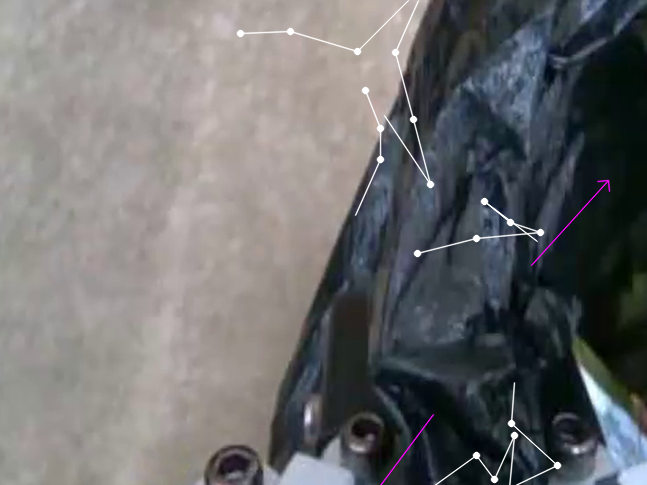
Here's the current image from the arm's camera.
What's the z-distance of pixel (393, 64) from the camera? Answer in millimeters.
522 mm

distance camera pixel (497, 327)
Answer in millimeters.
102 mm

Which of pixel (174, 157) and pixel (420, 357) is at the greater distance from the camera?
pixel (174, 157)

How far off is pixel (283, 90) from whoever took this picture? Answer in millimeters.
493 mm

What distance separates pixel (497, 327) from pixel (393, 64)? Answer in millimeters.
435 mm

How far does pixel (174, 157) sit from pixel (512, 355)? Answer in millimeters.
383 mm

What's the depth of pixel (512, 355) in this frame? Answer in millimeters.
101 mm

